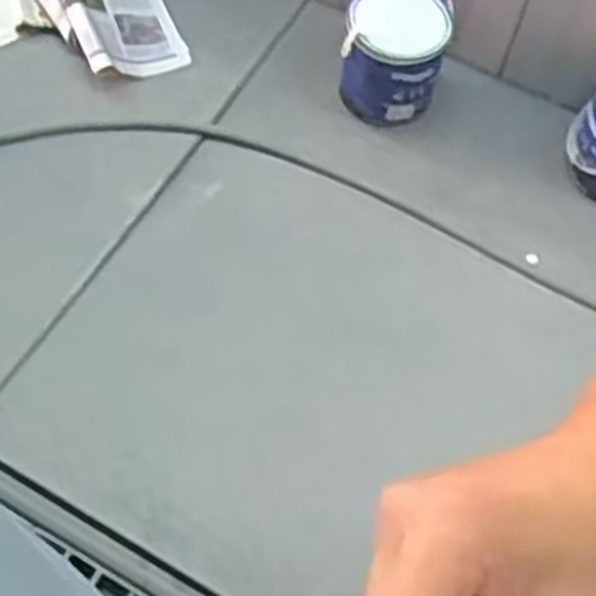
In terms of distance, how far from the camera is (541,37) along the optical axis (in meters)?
1.45

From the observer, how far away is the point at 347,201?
1.40 meters

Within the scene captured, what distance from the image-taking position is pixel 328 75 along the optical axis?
1538 millimetres

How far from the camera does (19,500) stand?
114.9 centimetres

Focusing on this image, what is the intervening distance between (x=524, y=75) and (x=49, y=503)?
90.9 centimetres

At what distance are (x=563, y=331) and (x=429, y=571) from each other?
3.355 feet

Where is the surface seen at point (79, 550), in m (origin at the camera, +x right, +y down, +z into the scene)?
(-0.245, 0.283, 1.129)

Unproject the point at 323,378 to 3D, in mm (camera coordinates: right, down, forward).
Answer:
(31, 98, 1228)

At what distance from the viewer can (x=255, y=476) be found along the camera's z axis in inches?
46.45

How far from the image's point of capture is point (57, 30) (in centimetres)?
150.0

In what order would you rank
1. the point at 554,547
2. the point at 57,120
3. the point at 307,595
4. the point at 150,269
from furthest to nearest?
the point at 57,120 > the point at 150,269 > the point at 307,595 > the point at 554,547

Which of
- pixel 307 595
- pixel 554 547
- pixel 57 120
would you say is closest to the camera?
pixel 554 547

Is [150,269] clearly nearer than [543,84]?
Yes

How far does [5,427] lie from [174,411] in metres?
0.20

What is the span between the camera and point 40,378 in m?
1.19

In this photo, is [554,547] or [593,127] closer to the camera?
[554,547]

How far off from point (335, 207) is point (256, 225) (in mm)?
119

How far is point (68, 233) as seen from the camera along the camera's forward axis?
139.1 cm

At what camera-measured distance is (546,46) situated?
1450mm

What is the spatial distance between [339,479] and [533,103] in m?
0.66

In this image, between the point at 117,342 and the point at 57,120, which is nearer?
the point at 117,342

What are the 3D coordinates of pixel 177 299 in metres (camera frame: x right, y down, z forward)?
(-0.153, 0.002, 1.265)

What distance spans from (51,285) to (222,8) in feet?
1.75
